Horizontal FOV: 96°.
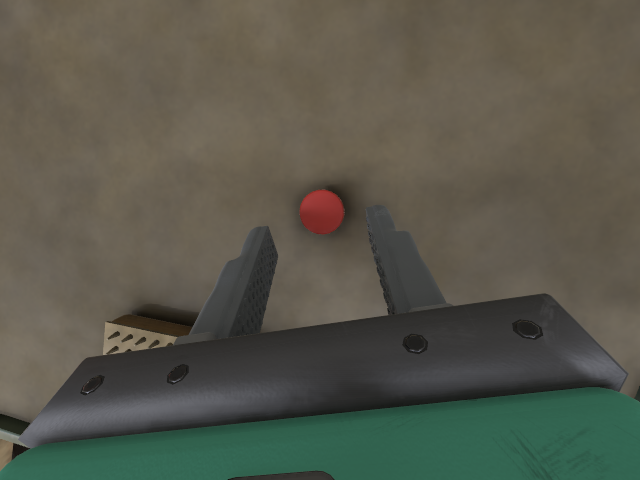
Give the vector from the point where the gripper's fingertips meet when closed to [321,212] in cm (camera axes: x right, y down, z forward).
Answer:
(0.1, -1.2, 1.3)

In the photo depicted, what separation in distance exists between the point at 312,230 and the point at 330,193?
0.02 m

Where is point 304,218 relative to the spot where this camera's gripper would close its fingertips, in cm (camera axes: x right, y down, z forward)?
(-0.9, -0.9, 1.5)

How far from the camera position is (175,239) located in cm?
19.6

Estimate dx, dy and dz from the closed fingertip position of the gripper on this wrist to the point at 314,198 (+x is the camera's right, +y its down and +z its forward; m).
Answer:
(-0.003, -0.020, 0.013)

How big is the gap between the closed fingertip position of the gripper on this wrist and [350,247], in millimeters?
38

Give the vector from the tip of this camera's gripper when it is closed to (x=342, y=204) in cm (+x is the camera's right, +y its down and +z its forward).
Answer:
(1.3, -1.6, 1.3)

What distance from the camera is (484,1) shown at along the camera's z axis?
16.2 centimetres

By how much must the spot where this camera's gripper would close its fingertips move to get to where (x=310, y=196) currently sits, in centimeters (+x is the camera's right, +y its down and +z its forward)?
(-0.5, -2.1, 1.3)

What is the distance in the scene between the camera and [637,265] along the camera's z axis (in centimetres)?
16.9

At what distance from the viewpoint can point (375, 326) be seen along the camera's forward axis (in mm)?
63

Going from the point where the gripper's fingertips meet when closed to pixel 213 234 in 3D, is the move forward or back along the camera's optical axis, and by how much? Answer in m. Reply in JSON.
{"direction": "forward", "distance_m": 0.040}

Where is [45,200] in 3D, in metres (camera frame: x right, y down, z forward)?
(-0.192, -0.028, 0.203)

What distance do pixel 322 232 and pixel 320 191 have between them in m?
0.02

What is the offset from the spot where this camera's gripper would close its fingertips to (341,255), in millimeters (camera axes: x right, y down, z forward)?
(14, 14, 33)

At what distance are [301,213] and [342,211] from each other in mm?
24

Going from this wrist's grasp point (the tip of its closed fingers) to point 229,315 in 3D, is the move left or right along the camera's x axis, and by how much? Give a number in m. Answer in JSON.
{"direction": "left", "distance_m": 0.030}

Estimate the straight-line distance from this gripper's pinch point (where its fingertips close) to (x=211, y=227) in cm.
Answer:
8.2

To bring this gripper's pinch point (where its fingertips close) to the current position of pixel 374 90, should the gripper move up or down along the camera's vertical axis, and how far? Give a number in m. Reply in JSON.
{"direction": "up", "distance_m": 0.085}

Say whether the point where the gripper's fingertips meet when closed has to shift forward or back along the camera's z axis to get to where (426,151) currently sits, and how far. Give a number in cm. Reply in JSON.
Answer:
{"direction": "forward", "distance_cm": 2.1}
